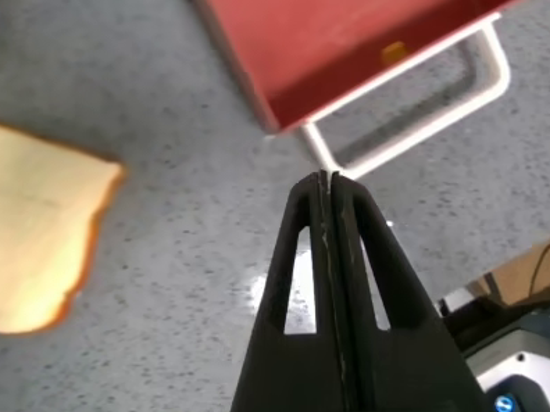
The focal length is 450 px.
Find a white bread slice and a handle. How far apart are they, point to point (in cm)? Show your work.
White bread slice: pixel (22, 190), depth ≈ 28.5 cm
Handle: pixel (420, 132), depth ≈ 30.9 cm
Offset across the image ≈ 26.4 cm
Depth offset = 30.9 − 28.5 = 2.4 cm
Total distance = √(offset across the image² + depth offset²) = √(26.4² + 2.4²) = 26.5 cm
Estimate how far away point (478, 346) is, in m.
0.426
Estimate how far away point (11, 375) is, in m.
0.313
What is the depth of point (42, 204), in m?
0.287
